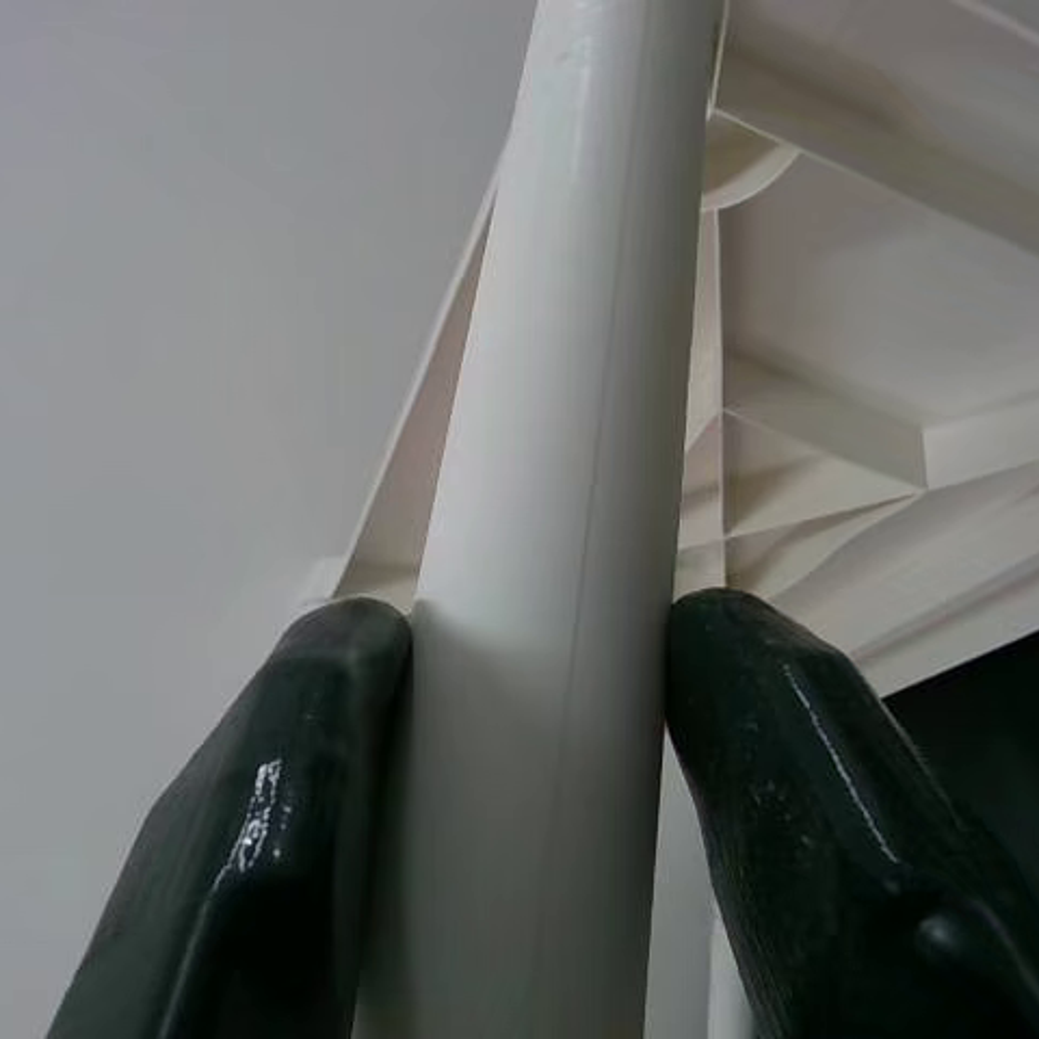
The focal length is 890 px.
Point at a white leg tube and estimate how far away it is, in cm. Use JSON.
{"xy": [514, 925], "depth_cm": 7.8}
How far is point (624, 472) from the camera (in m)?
0.098
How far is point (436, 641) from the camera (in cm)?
9.2
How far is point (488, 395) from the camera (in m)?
0.105
